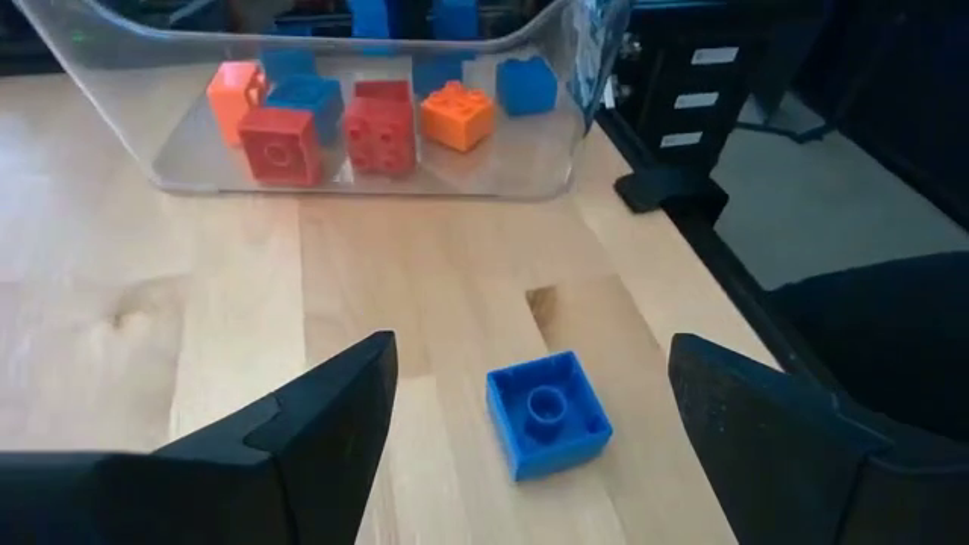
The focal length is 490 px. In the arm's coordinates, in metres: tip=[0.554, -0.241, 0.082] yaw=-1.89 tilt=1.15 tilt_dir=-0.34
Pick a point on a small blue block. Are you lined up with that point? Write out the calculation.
Small blue block: at (548, 412)
Going straight down, the gripper lands at: (506, 497)
Error right in the picture: about 0.014 m
Error up in the picture: about 0.021 m
Picture right, in the arm's axes = (cos(yaw), sin(yaw)) = (cos(-1.89), sin(-1.89)) = (-0.314, -0.949)
Picture up, in the arm's axes = (-sin(yaw), cos(yaw)) = (0.949, -0.314)
Move = error right * picture right + error up * picture up = 0.014 * (-0.314, -0.949) + 0.021 * (0.949, -0.314) = (0.016, -0.020) m
New position = tip + move = (0.554, -0.241) + (0.016, -0.020) = (0.570, -0.261) m
Length of the move = sqrt(0.016^2 + (-0.020)^2) = 0.026 m
Lined up (within 0.02 m)? 0.026 >= 0.02, so no
